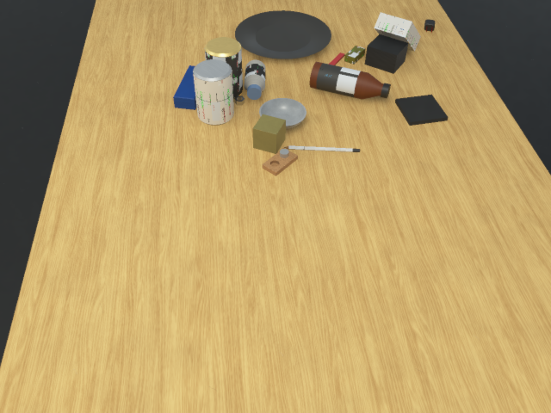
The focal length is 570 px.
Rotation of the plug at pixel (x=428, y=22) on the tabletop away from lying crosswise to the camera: 77 deg
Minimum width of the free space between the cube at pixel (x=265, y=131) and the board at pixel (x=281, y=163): 0.5 cm
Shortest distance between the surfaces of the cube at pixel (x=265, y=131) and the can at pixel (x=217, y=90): 7.6 cm
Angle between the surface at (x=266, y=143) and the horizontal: 90 deg
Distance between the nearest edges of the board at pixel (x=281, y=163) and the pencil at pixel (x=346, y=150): 0.7 cm
